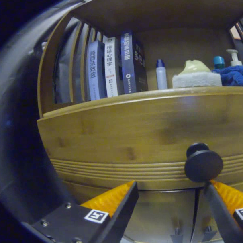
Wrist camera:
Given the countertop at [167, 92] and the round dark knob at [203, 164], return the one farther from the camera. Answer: The countertop is the farther one.
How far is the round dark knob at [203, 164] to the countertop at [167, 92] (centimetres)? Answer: It comes to 9.6 cm.
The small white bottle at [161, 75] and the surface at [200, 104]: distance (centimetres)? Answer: Just about 29.9 cm.
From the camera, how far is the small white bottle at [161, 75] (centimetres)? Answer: Around 37.9 cm.
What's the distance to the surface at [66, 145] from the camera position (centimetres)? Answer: It's about 20.9 cm away.
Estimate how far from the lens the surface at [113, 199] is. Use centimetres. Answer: The camera is 10.2 cm from the surface at [113, 199].
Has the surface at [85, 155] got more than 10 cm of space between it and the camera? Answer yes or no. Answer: yes
